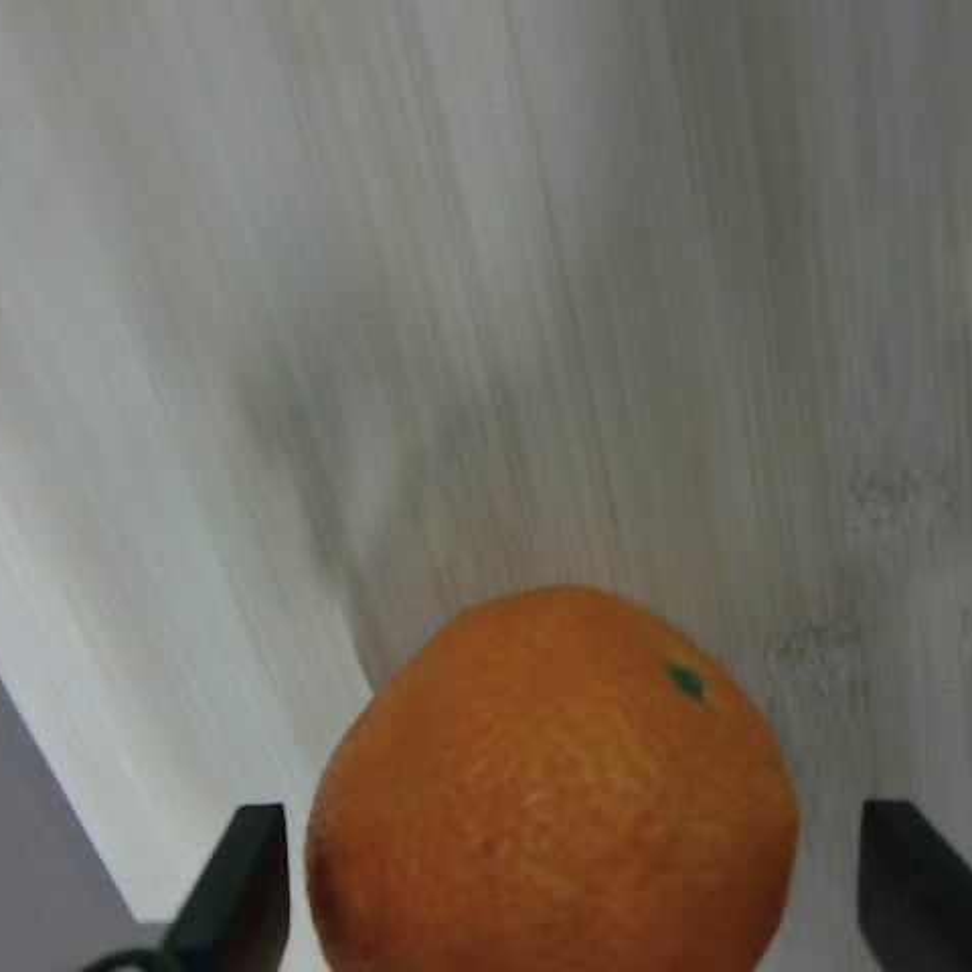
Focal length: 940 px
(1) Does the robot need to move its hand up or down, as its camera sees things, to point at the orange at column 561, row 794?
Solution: Shift up.
